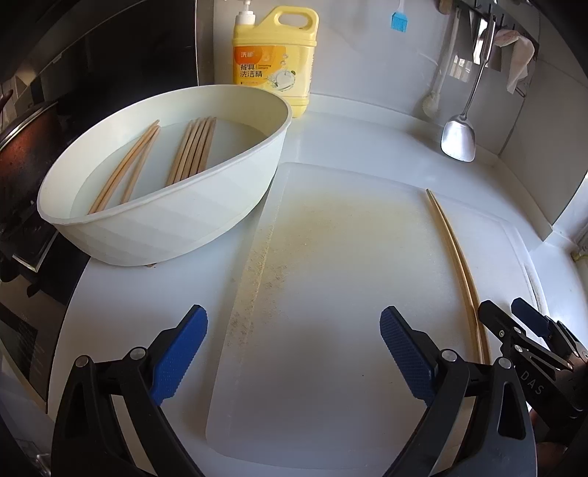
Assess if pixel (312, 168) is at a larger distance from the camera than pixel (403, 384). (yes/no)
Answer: Yes
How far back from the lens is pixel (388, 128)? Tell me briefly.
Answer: About 396 mm from the camera.
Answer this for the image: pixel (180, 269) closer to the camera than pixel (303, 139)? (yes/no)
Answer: Yes
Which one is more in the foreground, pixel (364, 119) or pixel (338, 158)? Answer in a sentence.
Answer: Pretty sure it's pixel (338, 158).
